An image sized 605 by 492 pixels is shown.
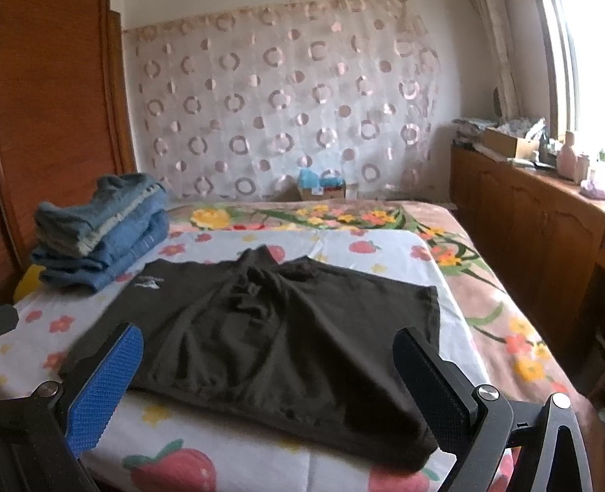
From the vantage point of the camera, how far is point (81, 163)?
0.978 m

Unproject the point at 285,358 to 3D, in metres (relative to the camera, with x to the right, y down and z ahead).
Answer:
(-0.015, 0.109, 0.281)

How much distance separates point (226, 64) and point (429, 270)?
6.780 ft

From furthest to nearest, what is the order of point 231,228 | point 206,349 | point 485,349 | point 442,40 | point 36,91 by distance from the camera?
point 442,40 > point 231,228 > point 36,91 > point 485,349 > point 206,349

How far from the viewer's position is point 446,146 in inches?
79.46

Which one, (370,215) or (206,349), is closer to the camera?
(206,349)

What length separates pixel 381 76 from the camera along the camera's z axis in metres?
1.838

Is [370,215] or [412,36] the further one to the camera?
[412,36]

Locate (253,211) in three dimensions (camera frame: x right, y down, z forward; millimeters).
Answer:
(-245, -173, 1515)

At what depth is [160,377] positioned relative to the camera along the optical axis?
249 mm

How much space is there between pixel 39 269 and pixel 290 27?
206.5 cm

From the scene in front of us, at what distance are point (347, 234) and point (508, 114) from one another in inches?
73.88

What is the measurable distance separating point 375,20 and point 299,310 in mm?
2180

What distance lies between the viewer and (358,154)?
6.897 ft

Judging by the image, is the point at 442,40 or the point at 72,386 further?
the point at 442,40

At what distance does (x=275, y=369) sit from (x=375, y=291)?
179 mm

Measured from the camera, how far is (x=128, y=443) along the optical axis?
18.4 centimetres

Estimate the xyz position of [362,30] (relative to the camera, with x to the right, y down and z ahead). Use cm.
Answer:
(46.7, -148.4, 170.5)

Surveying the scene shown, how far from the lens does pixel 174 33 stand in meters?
1.718

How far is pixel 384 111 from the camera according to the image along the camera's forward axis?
1.940 m

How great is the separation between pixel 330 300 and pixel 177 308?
192mm

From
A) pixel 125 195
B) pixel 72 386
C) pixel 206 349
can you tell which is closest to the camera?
pixel 72 386

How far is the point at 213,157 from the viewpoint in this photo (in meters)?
2.145
